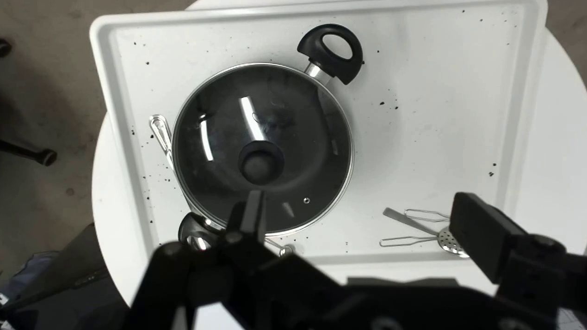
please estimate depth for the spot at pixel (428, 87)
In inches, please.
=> ~21.1 inches
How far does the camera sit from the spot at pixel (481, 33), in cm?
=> ~50.7 centimetres
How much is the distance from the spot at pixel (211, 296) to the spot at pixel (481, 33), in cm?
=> ~55.5 centimetres
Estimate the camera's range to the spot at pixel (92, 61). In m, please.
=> ~1.226 metres
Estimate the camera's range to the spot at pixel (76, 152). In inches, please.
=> ~53.1 inches
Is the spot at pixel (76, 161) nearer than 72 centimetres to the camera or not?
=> No
